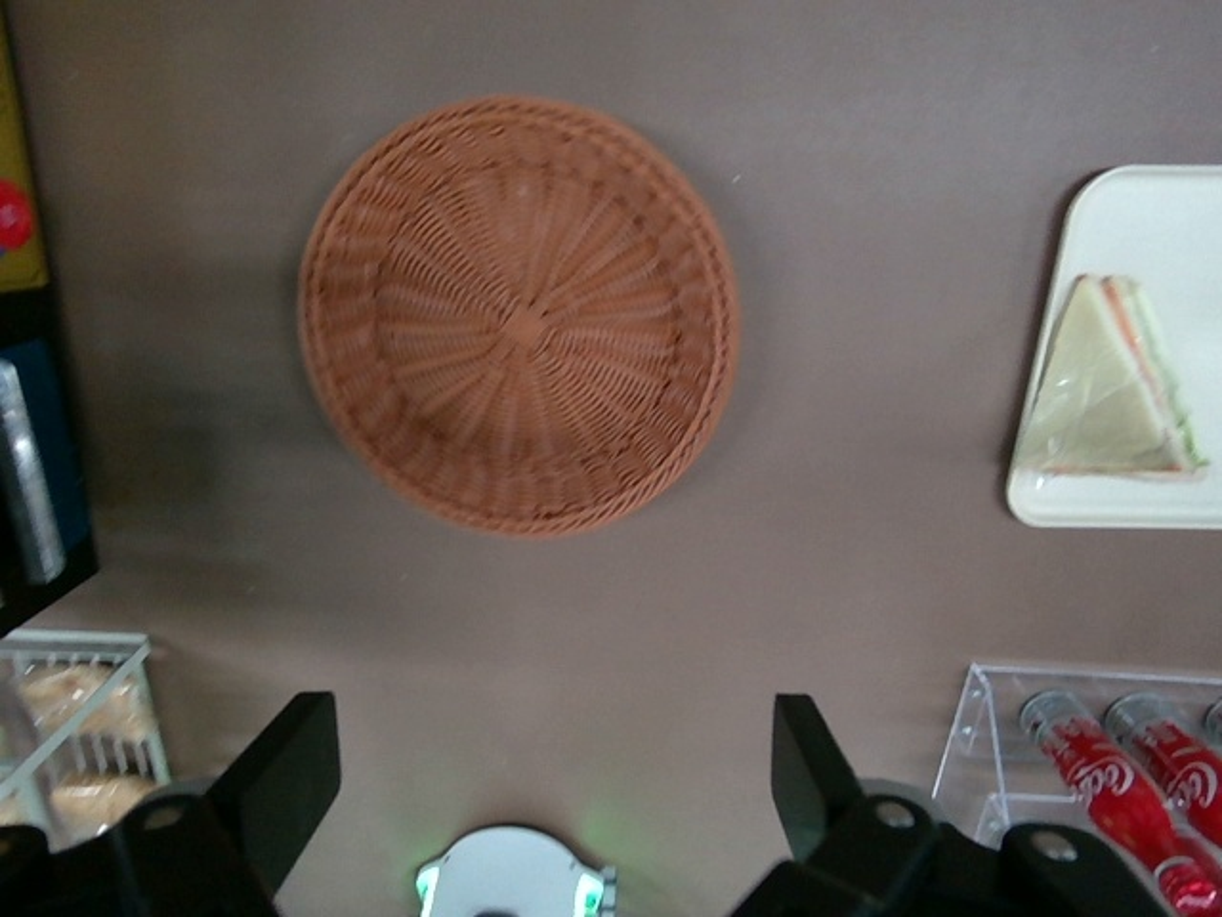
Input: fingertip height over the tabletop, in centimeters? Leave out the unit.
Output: 41.4
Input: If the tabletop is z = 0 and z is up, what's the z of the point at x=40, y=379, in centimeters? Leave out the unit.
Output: 5.5
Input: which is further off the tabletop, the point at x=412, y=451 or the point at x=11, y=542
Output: point at x=11, y=542
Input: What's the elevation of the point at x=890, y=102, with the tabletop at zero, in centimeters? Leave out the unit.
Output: 0.0
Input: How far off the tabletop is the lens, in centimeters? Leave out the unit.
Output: 54.6
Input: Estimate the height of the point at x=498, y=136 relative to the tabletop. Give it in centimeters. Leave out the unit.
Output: 3.8
